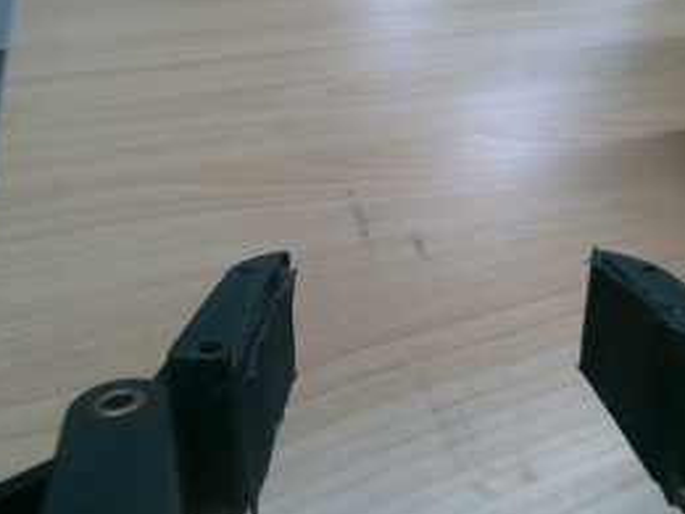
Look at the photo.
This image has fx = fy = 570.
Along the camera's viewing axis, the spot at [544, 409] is 194mm out.
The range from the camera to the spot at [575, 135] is 299mm.
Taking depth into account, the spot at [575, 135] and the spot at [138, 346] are 238mm apart.
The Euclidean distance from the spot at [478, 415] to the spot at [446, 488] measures 28mm.
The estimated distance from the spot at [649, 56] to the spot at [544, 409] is 277mm.
